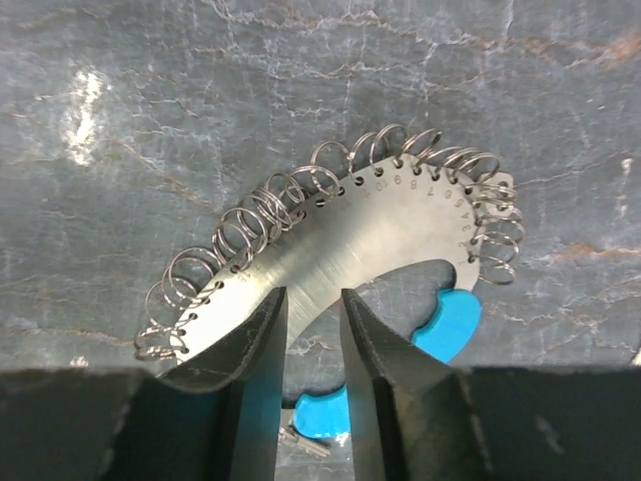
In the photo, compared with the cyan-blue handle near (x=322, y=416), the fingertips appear higher.
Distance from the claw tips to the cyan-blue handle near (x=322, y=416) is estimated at 94 millimetres.
